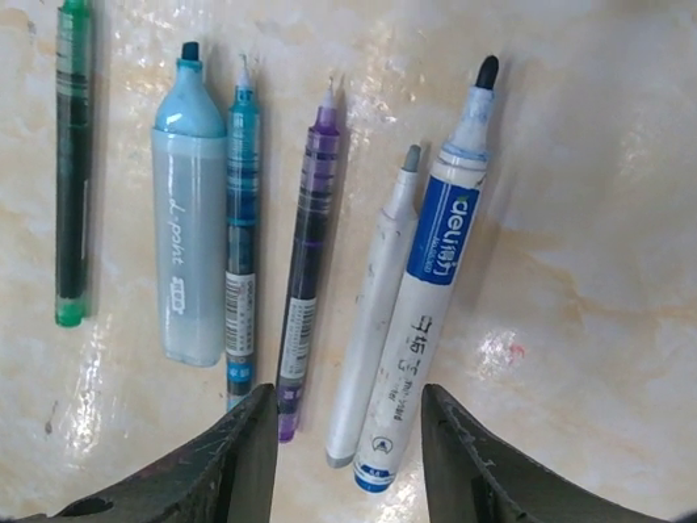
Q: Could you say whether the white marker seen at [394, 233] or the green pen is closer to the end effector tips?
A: the white marker
